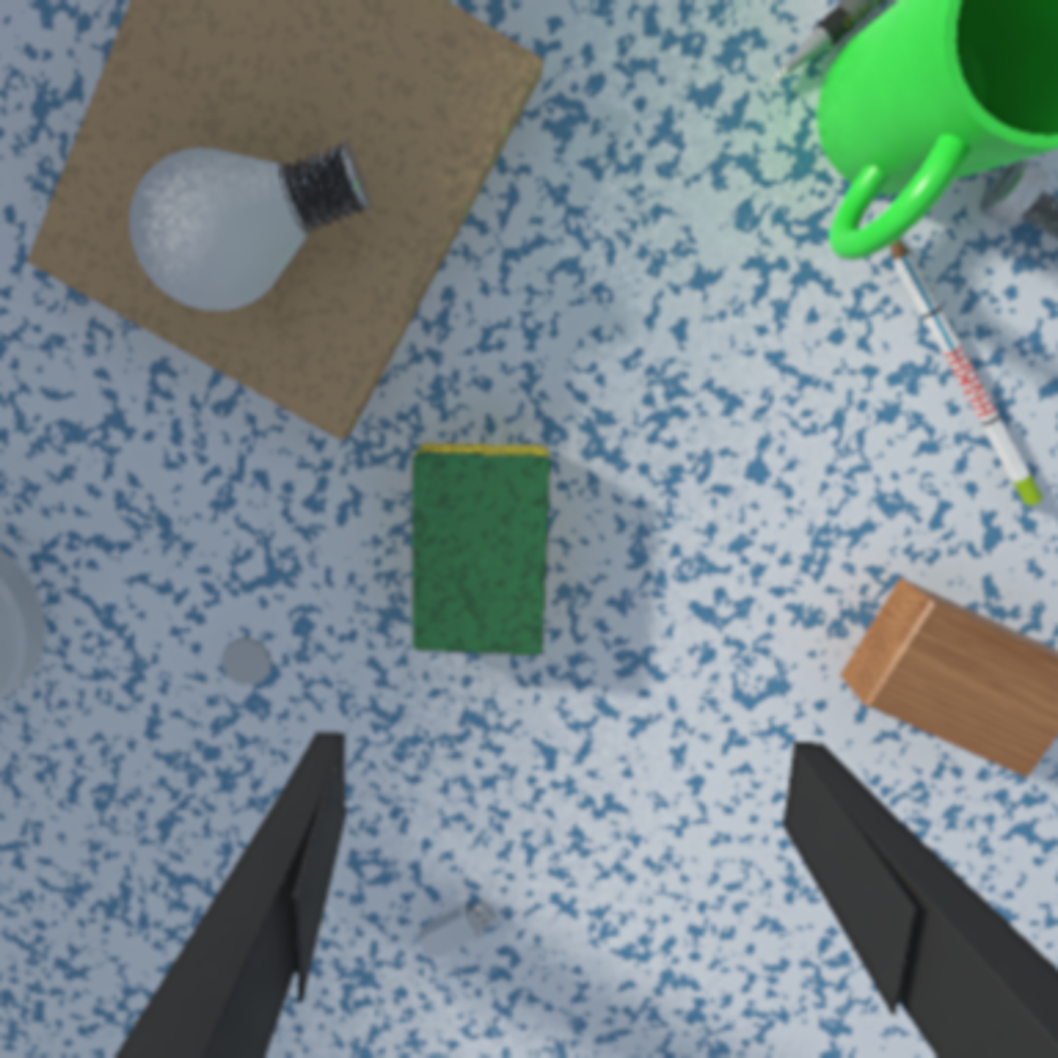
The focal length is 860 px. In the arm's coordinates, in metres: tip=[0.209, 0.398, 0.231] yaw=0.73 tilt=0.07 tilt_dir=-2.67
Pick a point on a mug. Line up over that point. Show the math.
Mug: at (1012, 78)
Where the gripper would land: (543, 493)
Gap right in the picture ≈ 0.165 m
Gap up in the picture ≈ 0.159 m
Picture right, in the arm's axes = (cos(yaw), sin(yaw)) = (cos(0.73), sin(0.73)) = (0.745, 0.667)
Picture up, in the arm's axes = (-sin(yaw), cos(yaw)) = (-0.667, 0.745)
Move = gap right × picture right + gap up × picture up = 0.165 × (0.745, 0.667) + 0.159 × (-0.667, 0.745) = (0.017, 0.229) m
Target = tip + move = (0.209, 0.398) + (0.017, 0.229) = (0.226, 0.627) m
Distance to move = √(0.017² + 0.229²) = 0.230 m
Lined up before the move (within 0.02 m)? 0.230 ≥ 0.02, so no
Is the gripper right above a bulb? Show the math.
Bulb: at (235, 219)
Where the gripper would land: (543, 493)
Gap right in the picture ≈ -0.111 m
Gap up in the picture ≈ 0.103 m
Picture right, in the arm's axes = (cos(yaw), sin(yaw)) = (cos(0.73), sin(0.73)) = (0.745, 0.667)
Picture up, in the arm's axes = (-sin(yaw), cos(yaw)) = (-0.667, 0.745)
Move = gap right × picture right + gap up × picture up = -0.111 × (0.745, 0.667) + 0.103 × (-0.667, 0.745) = (-0.151, 0.003) m
Target = tip + move = (0.209, 0.398) + (-0.151, 0.003) = (0.058, 0.401) m
Distance to move = √((-0.151)² + 0.003²) = 0.151 m
Lined up (within 0.02 m)? 0.151 ≥ 0.02, so no
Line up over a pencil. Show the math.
Pencil: at (965, 373)
Where the gripper would land: (543, 493)
Gap right in the picture ≈ 0.173 m
Gap up in the picture ≈ 0.051 m
Picture right, in the arm's axes = (cos(yaw), sin(yaw)) = (cos(0.73), sin(0.73)) = (0.745, 0.667)
Picture up, in the arm's axes = (-sin(yaw), cos(yaw)) = (-0.667, 0.745)
Move = gap right × picture right + gap up × picture up = 0.173 × (0.745, 0.667) + 0.051 × (-0.667, 0.745) = (0.095, 0.153) m
Target = tip + move = (0.209, 0.398) + (0.095, 0.153) = (0.304, 0.551) m
Distance to move = √(0.095² + 0.153²) = 0.180 m
Lined up before the move (within 0.02 m)? 0.180 ≥ 0.02, so no
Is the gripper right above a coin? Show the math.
Coin: at (246, 662)
Where the gripper would land: (543, 493)
Gap right in the picture ≈ -0.140 m
Gap up in the picture ≈ -0.095 m
Picture right, in the arm's axes = (cos(yaw), sin(yaw)) = (cos(0.73), sin(0.73)) = (0.745, 0.667)
Picture up, in the arm's axes = (-sin(yaw), cos(yaw)) = (-0.667, 0.745)
Move = gap right × picture right + gap up × picture up = -0.140 × (0.745, 0.667) + (-0.095) × (-0.667, 0.745) = (-0.041, -0.164) m
Target = tip + move = (0.209, 0.398) + (-0.041, -0.164) = (0.168, 0.234) m
Distance to move = √((-0.041)² + (-0.164)²) = 0.169 m
Lined up (within 0.02 m)? 0.169 ≥ 0.02, so no
